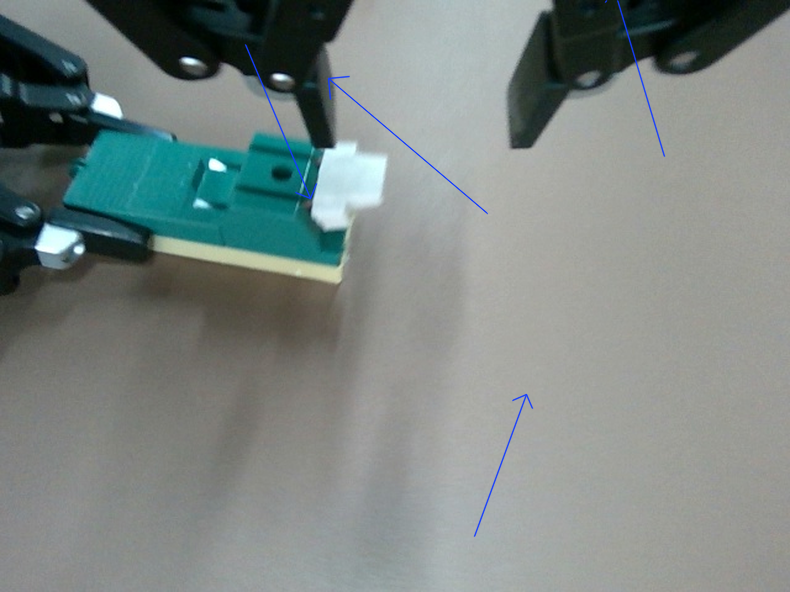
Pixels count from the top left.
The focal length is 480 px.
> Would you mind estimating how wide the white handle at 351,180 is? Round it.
3 cm
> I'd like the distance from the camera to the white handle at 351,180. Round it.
20 cm
